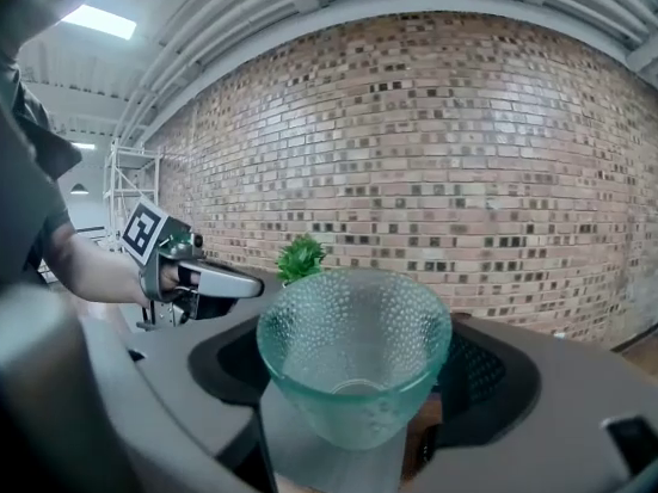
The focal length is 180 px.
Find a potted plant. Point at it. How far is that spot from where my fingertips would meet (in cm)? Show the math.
Where the fingertips would meet: pixel (343, 306), depth ≈ 10.7 cm
Potted plant: pixel (300, 259), depth ≈ 63.9 cm
Ahead = object depth - fingertip depth = 63.9 - 10.7 = 53.2 cm
Right of the fingertips ≈ -19.3 cm
Down from the fingertips ≈ 8.7 cm
Distance = √(ahead² + right² + down²) = √(53.2² + (-19.3)² + 8.7²) = 57.3 cm
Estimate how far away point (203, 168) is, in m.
1.218
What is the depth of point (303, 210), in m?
0.967
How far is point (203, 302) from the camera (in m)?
0.191
